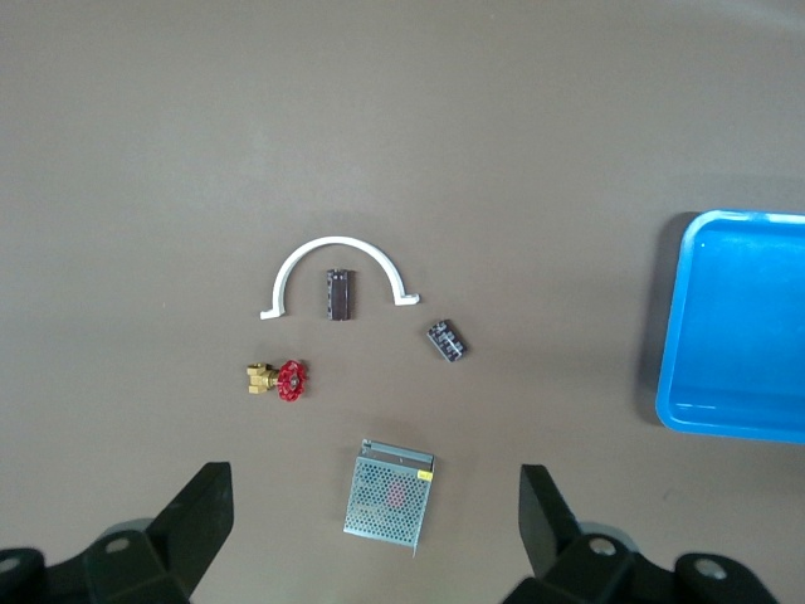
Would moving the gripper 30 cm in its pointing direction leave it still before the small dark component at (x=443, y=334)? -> Yes
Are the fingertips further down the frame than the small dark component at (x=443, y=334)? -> Yes
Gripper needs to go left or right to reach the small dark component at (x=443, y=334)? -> Right
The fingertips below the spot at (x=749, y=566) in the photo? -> No
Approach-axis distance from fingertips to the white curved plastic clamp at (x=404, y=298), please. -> Approx. 43.2 cm
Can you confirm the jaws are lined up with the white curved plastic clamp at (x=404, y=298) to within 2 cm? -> No
